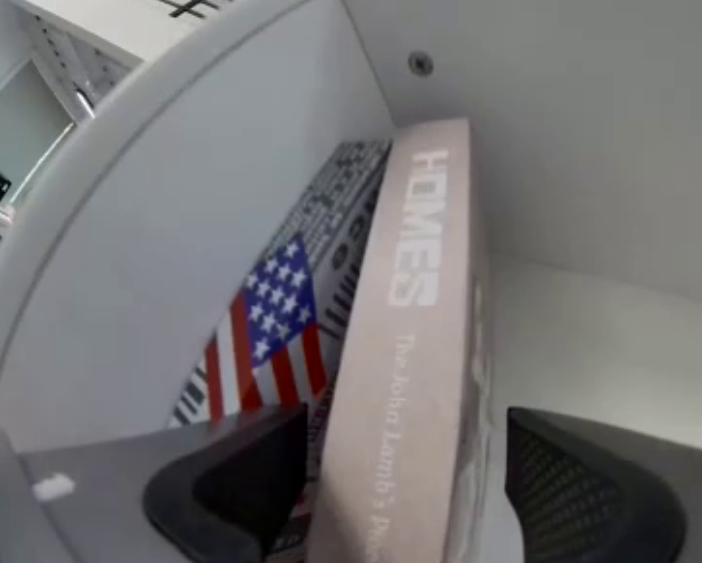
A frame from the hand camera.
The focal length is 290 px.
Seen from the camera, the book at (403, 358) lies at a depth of 8.4 centimeters.
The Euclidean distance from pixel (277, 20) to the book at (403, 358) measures 15.1 centimeters.
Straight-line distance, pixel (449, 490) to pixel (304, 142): 14.8 centimeters.
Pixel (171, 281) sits 10.6 centimeters from the camera.
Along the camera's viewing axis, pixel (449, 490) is 6.2 centimeters out.
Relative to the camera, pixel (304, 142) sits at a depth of 13.4 centimeters.
